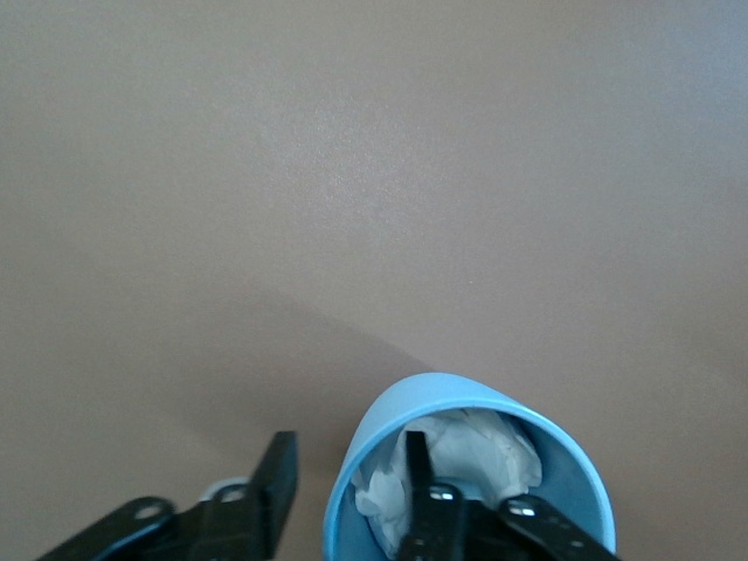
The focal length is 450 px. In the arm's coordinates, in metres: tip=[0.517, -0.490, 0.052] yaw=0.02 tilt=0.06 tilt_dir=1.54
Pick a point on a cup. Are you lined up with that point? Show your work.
Cup: at (468, 403)
Going straight down, the gripper lands at: (349, 456)
Error right in the picture ≈ 0.040 m
Error up in the picture ≈ 0.023 m
Picture right, in the arm's axes = (cos(yaw), sin(yaw)) = (cos(0.02), sin(0.02)) = (1.000, 0.020)
Picture up, in the arm's axes = (-sin(yaw), cos(yaw)) = (-0.020, 1.000)
Move = error right × picture right + error up × picture up = 0.040 × (1.000, 0.020) + 0.023 × (-0.020, 1.000) = (0.040, 0.024) m
Goal = tip + move = (0.517, -0.490) + (0.040, 0.024) = (0.557, -0.466) m
Length of the move = √(0.040² + 0.024²) = 0.047 m
Lined up (within 0.02 m)? 0.047 ≥ 0.02, so no
